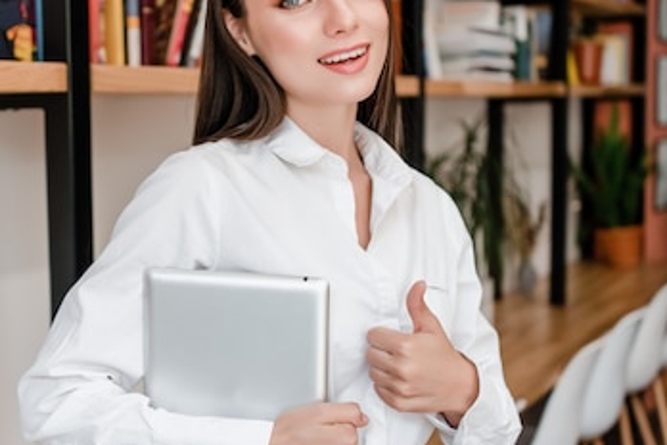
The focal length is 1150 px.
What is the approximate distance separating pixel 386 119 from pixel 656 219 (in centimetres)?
421

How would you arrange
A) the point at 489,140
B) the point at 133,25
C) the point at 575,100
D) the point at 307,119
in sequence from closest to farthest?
the point at 307,119 < the point at 133,25 < the point at 489,140 < the point at 575,100

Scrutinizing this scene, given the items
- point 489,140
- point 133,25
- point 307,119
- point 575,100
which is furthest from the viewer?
point 575,100

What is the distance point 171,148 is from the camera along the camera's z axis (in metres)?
2.59

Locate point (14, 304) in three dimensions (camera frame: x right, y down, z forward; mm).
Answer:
(-590, 151, 2102)

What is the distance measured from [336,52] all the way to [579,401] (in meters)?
1.88

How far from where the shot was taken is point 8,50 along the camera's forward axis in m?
1.78

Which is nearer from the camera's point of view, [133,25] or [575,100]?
[133,25]

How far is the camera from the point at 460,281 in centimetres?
143

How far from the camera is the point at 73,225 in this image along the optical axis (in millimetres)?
1696

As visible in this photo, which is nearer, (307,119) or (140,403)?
(140,403)

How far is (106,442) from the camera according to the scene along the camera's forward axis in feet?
3.63

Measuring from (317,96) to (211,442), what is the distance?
41cm

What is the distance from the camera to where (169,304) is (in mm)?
1135

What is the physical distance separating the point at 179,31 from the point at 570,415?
144 cm

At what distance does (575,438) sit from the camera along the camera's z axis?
303 centimetres

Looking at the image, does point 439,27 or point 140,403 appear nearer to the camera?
point 140,403

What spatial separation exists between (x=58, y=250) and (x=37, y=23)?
35cm

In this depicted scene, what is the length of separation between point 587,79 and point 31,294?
131 inches

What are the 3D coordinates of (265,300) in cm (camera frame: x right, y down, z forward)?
(-7, 8, 112)

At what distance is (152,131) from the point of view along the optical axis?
8.22 feet

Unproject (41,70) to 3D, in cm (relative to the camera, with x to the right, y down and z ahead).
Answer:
(-43, -22, 166)

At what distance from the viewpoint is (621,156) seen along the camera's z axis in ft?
16.7
